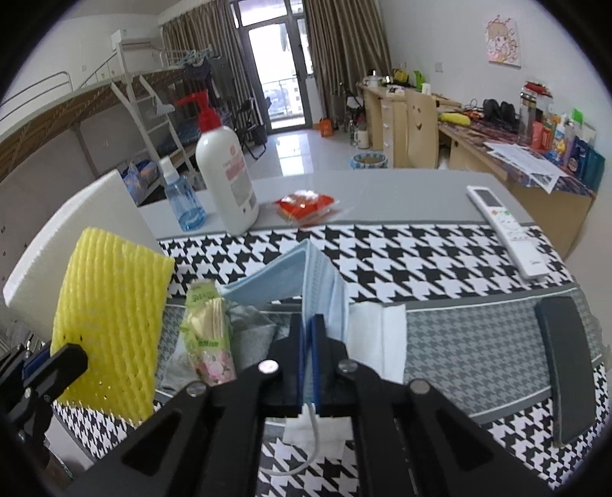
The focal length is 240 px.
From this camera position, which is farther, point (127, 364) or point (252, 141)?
point (252, 141)

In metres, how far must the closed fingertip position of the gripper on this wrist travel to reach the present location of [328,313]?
0.013

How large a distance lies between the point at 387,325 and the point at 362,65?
3.701 meters

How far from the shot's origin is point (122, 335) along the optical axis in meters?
0.093

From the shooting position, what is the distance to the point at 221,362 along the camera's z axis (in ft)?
0.480

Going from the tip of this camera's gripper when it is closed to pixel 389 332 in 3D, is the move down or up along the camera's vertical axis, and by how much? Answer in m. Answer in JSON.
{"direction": "down", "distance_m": 0.024}

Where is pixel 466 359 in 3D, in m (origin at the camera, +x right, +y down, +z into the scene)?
(0.135, 0.084, 0.152)

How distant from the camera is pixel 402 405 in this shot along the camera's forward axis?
0.201ft

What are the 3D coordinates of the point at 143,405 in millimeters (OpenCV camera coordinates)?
(-95, 85, 92)

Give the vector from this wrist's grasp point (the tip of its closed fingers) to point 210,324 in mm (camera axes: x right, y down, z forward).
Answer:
(-74, 12, 34)

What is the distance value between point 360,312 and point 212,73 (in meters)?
3.578

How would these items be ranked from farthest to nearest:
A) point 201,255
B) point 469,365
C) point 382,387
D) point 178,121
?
point 178,121
point 201,255
point 469,365
point 382,387

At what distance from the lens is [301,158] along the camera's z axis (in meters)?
2.454

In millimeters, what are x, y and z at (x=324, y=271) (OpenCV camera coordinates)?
(11, 7, 146)

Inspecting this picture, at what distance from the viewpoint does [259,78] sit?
2812 mm

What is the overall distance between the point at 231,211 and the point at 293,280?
0.584ft

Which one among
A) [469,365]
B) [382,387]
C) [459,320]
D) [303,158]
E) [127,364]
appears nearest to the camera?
[382,387]

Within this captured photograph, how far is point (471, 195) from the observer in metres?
0.289

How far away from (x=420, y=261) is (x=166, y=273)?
23.6cm

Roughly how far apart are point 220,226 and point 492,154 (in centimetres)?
67.4

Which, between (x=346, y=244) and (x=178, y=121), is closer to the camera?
(x=346, y=244)

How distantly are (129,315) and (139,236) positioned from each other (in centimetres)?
15.8

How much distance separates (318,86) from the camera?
2.757m

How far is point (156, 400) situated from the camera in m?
0.163

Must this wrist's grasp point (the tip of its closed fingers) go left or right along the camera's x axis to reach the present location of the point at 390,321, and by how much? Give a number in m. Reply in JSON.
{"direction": "right", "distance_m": 0.072}

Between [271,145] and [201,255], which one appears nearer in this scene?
[201,255]

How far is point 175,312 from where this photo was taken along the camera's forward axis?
0.240m
